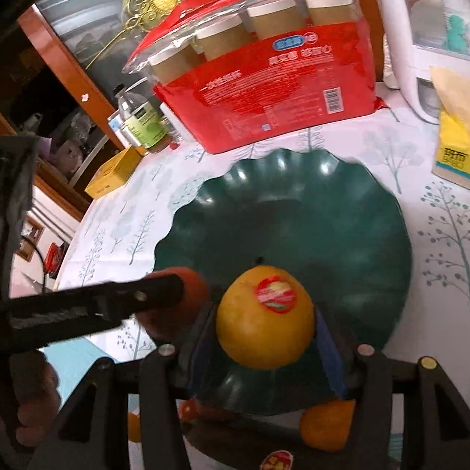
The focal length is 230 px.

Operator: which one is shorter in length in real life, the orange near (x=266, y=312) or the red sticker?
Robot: The red sticker.
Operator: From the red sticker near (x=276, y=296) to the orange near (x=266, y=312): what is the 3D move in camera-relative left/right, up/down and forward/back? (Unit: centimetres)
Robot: Left 0.5 cm, then down 0.6 cm, then back 0.6 cm.
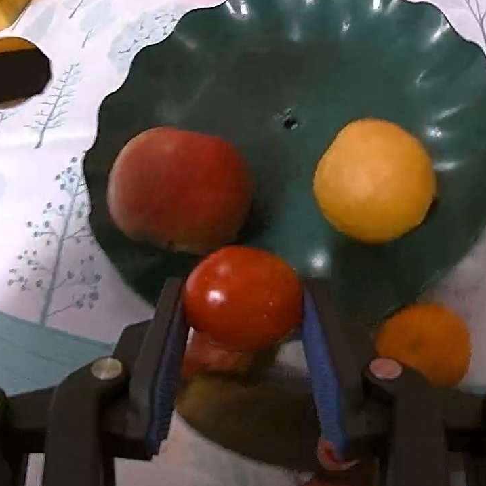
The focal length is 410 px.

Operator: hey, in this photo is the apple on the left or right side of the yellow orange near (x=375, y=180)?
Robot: Left.
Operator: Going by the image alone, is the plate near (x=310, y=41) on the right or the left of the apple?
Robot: Right.
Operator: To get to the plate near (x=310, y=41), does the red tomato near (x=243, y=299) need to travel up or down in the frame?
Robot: Up.
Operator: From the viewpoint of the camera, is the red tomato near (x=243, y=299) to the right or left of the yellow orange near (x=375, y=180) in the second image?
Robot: Left.
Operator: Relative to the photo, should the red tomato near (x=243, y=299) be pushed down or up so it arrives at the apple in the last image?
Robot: Up.
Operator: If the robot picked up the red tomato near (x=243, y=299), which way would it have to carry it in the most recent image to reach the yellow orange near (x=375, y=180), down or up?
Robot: Up.
